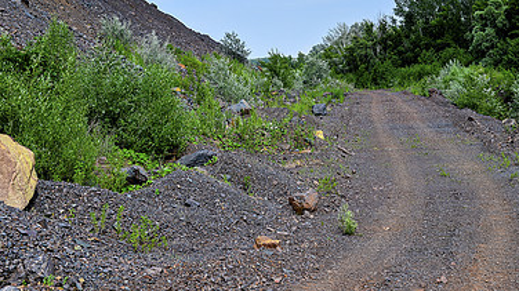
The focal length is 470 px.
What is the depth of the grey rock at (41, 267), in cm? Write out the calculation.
Edge pixels: (24, 266), (54, 266)
Real size ≈ 25.2 cm
Apparent size = 54 − 24 = 30 px
Depth = focal length × real size ÷ apparent size = 470 × 25.2 ÷ 30 = 394.8 cm
